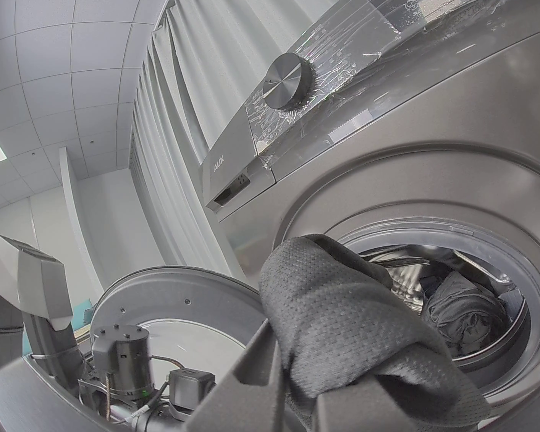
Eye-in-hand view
(1) Find the distance between pixel 333,221 and pixel 281,223.
A: 7.6 centimeters B: 14.4 centimeters
Solution: A
(2) camera to pixel 189,58 distance pls
A: 117.3 centimeters B: 165.4 centimeters
Solution: A
(3) So which is further, pixel 281,223 or pixel 176,71?
A: pixel 281,223 B: pixel 176,71
Solution: B
(4) Measure pixel 181,50 to pixel 189,58, straight line.
A: 12.7 centimeters B: 27.8 centimeters C: 8.6 centimeters D: 18.8 centimeters
Solution: D
(5) the camera and pixel 181,50 less than 300 centimeters apart?
A: Yes B: No
Solution: A
(6) How much distance separates the camera from pixel 194,328?
A: 14.8 centimeters B: 29.8 centimeters C: 59.9 centimeters D: 7.3 centimeters
Solution: B
(7) Let me check the distance from pixel 176,71 to pixel 194,328.
A: 176.2 centimeters B: 65.5 centimeters C: 289.1 centimeters D: 107.4 centimeters
Solution: A
